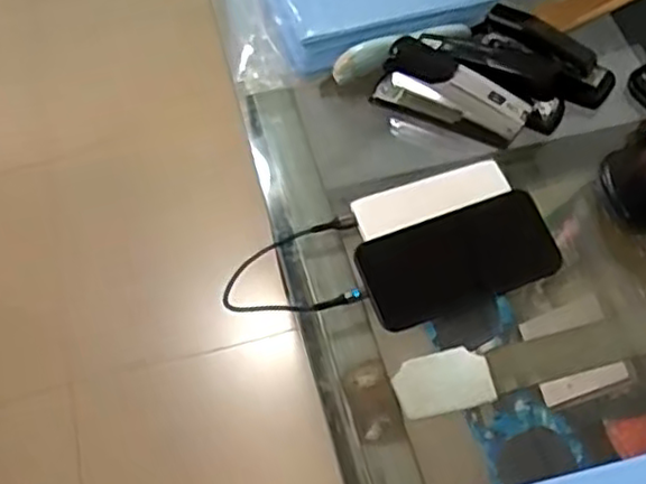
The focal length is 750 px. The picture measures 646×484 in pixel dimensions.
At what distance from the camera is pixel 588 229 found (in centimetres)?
133.4

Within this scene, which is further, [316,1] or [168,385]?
[168,385]

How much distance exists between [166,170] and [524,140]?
33.46 inches

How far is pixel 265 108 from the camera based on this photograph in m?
0.795

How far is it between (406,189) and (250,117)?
19.7cm

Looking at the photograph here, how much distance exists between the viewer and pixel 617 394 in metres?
1.328

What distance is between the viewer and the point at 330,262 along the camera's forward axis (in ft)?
2.204

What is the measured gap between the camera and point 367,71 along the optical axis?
73.8cm

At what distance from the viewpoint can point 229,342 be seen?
161.3 cm

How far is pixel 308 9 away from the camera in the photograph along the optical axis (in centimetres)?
89.2

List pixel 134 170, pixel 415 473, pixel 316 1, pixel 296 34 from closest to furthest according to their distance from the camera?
pixel 415 473 < pixel 296 34 < pixel 316 1 < pixel 134 170

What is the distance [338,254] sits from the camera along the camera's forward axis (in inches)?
26.41

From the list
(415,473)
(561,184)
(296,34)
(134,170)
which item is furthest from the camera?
(134,170)

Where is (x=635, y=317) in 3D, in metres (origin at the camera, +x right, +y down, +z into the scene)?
(0.252, 0.061, 0.614)

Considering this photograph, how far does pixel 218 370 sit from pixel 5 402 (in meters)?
0.453

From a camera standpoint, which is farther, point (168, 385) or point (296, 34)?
point (168, 385)

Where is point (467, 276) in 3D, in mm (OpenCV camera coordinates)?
(118, 28, 618)

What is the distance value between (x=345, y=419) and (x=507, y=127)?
29.8 cm

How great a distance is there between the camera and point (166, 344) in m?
1.626

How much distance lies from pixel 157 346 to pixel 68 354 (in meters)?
0.194

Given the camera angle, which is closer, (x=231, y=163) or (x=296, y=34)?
(x=296, y=34)

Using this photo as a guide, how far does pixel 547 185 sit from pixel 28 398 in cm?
117.4

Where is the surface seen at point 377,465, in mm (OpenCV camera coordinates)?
(41, 171, 576)
